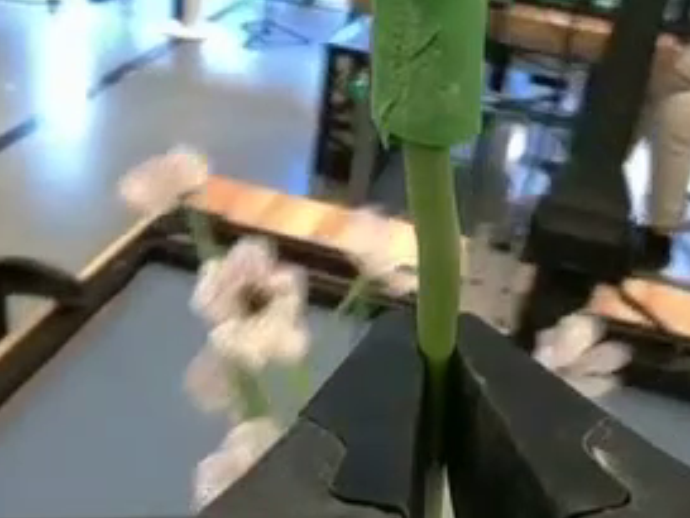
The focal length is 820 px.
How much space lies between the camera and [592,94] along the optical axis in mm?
608

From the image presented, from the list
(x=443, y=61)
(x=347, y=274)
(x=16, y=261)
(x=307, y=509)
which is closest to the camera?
(x=307, y=509)

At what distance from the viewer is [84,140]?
3.006m

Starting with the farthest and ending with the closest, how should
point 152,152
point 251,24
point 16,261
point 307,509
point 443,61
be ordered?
point 251,24, point 152,152, point 16,261, point 443,61, point 307,509

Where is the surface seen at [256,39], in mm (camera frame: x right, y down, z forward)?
(-474, -1183, 4341)

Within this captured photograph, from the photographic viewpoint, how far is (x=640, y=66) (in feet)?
1.949

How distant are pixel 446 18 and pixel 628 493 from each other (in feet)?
0.161

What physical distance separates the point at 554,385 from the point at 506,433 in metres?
0.013

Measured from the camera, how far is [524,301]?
72.8 cm

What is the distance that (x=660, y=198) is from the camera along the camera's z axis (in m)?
2.247

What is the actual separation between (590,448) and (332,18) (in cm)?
470.8

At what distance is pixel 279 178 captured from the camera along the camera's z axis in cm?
293.1

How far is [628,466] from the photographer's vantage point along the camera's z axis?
0.218 feet

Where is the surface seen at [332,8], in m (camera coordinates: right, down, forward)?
(-0.072, -1.446, 4.649)

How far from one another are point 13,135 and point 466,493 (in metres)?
3.165

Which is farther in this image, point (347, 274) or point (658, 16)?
point (347, 274)

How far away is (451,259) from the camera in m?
0.095

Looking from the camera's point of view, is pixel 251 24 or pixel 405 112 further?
pixel 251 24

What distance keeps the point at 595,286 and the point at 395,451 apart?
65.2cm

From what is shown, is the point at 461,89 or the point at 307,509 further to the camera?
the point at 461,89

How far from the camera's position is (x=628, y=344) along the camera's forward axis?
0.714 meters

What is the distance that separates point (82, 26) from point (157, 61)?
1.933 ft

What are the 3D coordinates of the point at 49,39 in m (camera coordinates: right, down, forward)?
(-1.427, -1.065, 3.908)
